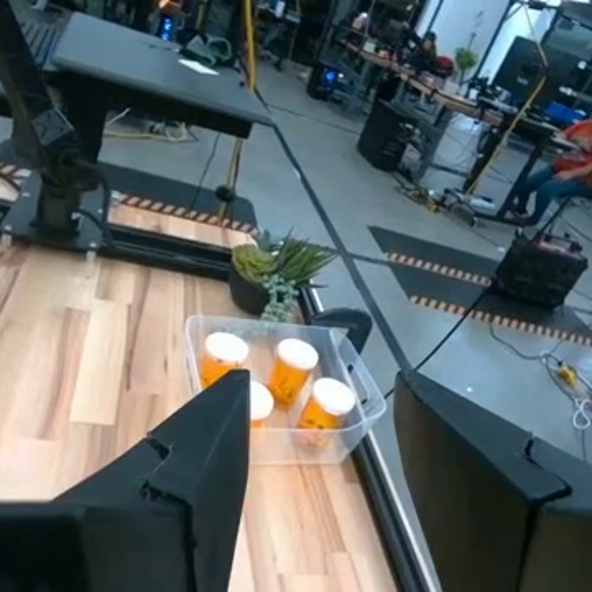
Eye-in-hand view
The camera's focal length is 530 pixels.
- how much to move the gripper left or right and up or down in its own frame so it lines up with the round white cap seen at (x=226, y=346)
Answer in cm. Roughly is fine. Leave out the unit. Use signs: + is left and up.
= 7, -18
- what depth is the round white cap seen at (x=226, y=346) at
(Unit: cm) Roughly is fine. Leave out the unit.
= 55
